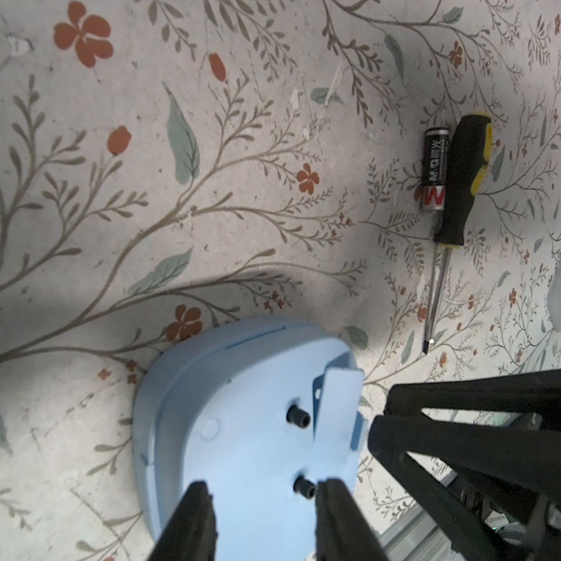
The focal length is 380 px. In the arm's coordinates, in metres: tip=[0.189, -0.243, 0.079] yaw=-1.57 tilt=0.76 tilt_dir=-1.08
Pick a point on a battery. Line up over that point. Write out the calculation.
Battery: pixel (435, 166)
Where the gripper would land: (206, 454)
Offset right in the image: about 0.181 m
Offset up in the image: about 0.098 m
Image right, in the arm's axes = (cos(yaw), sin(yaw)) = (cos(-1.57), sin(-1.57)) = (0.001, -1.000)
Image up, in the arm's axes = (-sin(yaw), cos(yaw)) = (1.000, 0.001)
Move = offset right * image right + offset up * image up = 0.181 * (0.001, -1.000) + 0.098 * (1.000, 0.001) = (0.098, -0.181) m
Target = tip + move = (0.189, -0.243) + (0.098, -0.181) = (0.287, -0.424) m
Distance to move = sqrt(0.098^2 + (-0.181)^2) = 0.206 m
Already lined up (within 0.02 m)? 0.206 >= 0.02, so no
